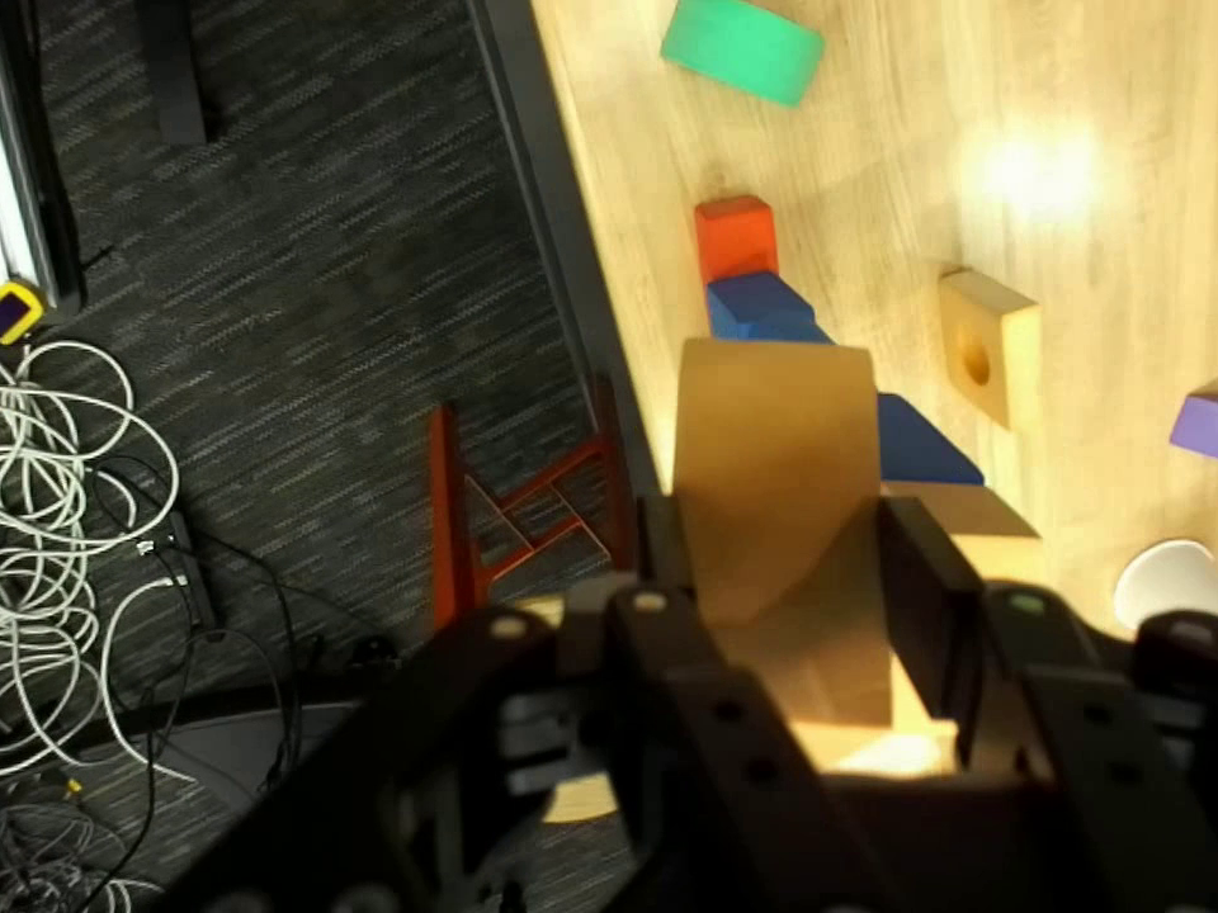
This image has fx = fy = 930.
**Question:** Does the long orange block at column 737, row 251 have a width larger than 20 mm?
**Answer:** Yes

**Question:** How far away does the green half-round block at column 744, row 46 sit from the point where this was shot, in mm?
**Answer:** Approximately 452 mm

